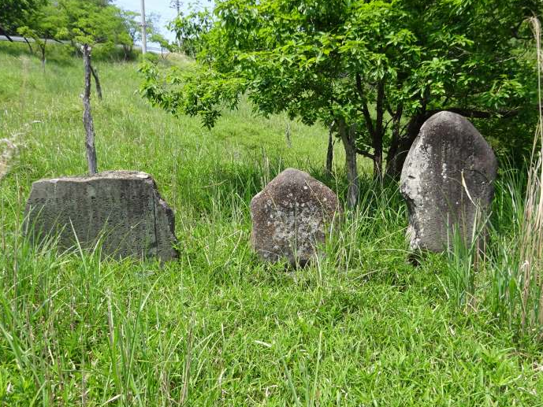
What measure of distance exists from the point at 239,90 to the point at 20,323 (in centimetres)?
312

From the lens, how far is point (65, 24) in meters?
16.6

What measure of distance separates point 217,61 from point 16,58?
1440 cm

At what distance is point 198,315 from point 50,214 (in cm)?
167

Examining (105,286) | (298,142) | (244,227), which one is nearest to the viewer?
(105,286)

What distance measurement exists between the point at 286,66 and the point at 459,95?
2202mm

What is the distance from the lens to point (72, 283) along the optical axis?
2.18 metres

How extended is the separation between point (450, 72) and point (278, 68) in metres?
1.67

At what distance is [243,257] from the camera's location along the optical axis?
335cm

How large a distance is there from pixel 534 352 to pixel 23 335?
9.34 ft

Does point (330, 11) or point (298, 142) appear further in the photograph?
point (298, 142)

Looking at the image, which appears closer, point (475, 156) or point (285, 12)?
point (475, 156)

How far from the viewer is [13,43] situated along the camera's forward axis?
60.5 ft

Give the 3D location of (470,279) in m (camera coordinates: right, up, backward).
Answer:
(1.34, -0.51, -2.58)

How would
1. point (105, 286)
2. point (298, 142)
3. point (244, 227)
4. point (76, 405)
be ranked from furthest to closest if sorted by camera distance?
point (298, 142)
point (244, 227)
point (105, 286)
point (76, 405)

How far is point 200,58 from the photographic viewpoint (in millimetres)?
5107

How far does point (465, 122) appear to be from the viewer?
3241 mm

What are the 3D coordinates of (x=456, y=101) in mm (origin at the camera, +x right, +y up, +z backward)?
(2289, 1266, -4769)

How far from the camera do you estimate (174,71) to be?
15.8 feet

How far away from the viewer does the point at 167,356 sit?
2.05 metres

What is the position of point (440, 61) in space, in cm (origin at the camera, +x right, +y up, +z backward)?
(161, 135, -366)

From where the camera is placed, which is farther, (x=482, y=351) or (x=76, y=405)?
(x=482, y=351)

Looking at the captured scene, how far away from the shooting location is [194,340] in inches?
83.8
